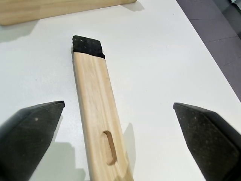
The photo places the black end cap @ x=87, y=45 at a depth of 0.15 meters.
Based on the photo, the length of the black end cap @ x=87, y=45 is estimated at 0.04 meters.
